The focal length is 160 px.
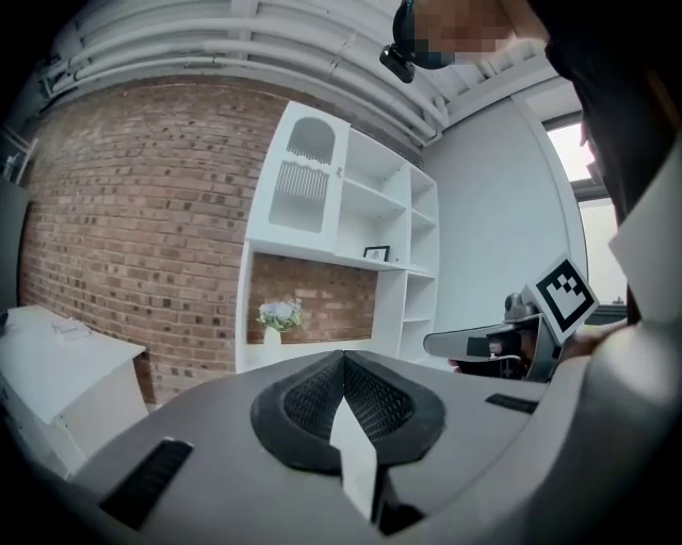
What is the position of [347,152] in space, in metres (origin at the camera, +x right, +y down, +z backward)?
(0.033, -0.658, -0.792)

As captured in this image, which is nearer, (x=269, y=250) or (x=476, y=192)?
(x=269, y=250)

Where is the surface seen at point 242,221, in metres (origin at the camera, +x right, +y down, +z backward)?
(-0.491, -0.232, -0.702)

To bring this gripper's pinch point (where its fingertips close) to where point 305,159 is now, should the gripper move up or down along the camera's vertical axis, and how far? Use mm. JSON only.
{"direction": "up", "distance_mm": 467}

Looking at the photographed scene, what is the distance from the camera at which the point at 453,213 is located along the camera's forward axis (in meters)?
1.136

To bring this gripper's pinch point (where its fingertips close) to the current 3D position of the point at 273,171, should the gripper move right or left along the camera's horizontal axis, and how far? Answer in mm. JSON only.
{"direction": "left", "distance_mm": 242}

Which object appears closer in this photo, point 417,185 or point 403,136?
point 417,185

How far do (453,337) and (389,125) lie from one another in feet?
5.783

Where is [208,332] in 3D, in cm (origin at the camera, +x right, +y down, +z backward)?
(-63.8, 30.6, -60.7)

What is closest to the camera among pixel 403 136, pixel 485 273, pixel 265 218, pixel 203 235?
pixel 265 218

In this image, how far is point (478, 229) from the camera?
0.953m

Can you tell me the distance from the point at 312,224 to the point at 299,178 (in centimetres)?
17.8

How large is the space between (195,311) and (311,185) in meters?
0.767

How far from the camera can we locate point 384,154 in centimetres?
77.9

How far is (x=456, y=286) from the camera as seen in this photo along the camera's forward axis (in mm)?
1070

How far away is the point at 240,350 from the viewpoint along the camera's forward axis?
43.2 cm

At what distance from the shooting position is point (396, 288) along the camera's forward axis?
79.9 cm

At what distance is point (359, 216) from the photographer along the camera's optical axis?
3.051 ft

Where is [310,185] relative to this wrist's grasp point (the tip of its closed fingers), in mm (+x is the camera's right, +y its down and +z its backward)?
(-122, -355, -428)

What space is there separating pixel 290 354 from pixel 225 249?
59.5cm

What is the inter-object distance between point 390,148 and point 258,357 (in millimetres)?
1777

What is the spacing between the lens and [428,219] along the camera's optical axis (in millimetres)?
864

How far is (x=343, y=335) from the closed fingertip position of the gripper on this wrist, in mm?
897

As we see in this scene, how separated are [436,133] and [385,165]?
0.847 meters

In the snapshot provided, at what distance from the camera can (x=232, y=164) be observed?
2.187 ft

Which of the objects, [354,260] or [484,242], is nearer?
[354,260]

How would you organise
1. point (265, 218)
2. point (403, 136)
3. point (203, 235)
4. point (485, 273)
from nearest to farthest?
point (265, 218) → point (203, 235) → point (485, 273) → point (403, 136)
